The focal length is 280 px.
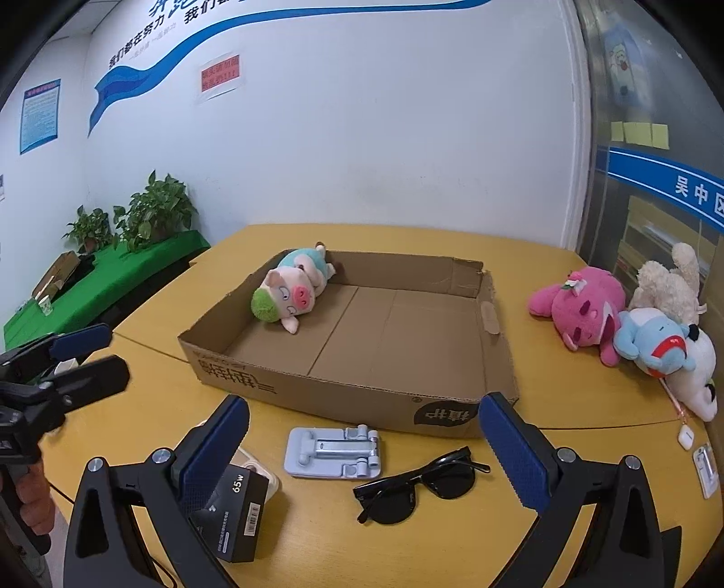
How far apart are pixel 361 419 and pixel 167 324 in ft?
1.666

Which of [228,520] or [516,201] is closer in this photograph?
[228,520]

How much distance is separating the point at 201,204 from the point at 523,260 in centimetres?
137.5

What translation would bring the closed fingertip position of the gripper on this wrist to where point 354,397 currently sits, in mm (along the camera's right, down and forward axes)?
(-8, 57, 162)

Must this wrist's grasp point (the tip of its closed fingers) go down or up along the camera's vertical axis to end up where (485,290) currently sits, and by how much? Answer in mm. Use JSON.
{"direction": "up", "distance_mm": 75}

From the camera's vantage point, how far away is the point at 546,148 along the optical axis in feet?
2.059

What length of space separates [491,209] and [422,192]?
0.804ft

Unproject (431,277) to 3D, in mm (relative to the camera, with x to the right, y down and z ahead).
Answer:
(150, -71, 570)

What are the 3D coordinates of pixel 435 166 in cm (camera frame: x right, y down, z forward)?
(24.6, -47.5, 80.5)

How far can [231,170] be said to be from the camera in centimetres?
100.0

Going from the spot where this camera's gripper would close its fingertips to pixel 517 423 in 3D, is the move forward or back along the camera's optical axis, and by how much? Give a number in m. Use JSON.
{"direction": "back", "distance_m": 0.050}

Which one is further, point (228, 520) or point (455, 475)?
point (455, 475)

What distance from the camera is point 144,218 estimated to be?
36.86 inches

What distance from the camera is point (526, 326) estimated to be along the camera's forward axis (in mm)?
480

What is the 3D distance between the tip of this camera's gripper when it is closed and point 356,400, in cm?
17.6

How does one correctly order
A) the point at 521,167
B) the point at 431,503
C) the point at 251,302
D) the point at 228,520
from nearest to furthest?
the point at 228,520 → the point at 431,503 → the point at 251,302 → the point at 521,167

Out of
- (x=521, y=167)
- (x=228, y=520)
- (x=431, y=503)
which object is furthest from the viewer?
(x=521, y=167)

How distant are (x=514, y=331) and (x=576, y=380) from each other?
0.158 meters

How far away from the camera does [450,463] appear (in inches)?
10.47

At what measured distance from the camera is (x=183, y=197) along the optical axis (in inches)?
42.30

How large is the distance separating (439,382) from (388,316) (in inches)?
6.99

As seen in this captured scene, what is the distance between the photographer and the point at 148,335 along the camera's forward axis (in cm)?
50.1

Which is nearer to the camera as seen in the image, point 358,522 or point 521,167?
point 358,522

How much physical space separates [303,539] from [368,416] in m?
0.163

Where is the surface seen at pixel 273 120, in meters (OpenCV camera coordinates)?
(-0.331, -0.728, 0.843)

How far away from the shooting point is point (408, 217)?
94.5 cm

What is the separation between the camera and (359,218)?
1.012 meters
